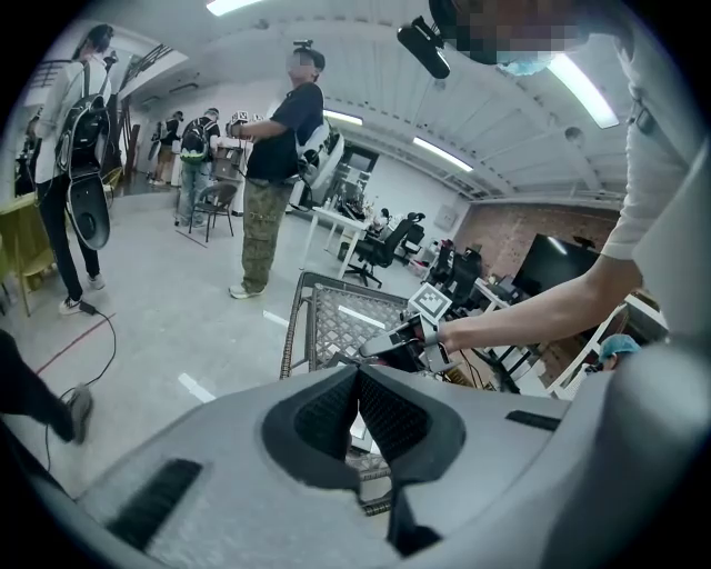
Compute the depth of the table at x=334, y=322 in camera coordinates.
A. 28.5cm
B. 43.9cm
B. 43.9cm
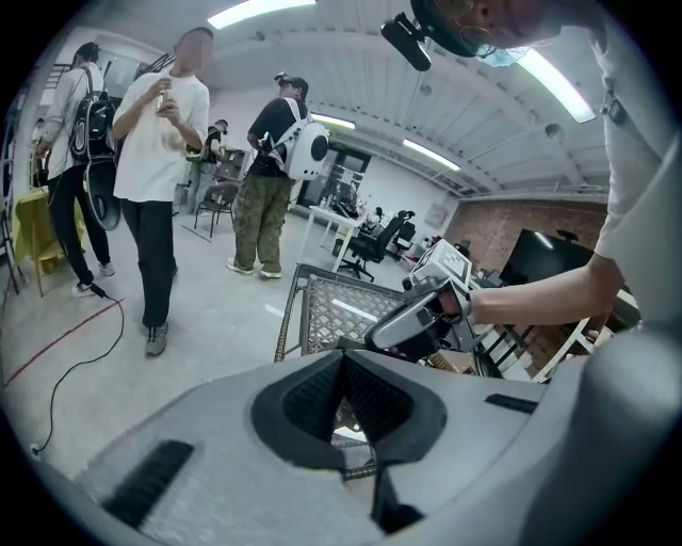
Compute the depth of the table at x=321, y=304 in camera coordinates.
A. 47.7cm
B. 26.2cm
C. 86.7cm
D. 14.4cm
A. 47.7cm
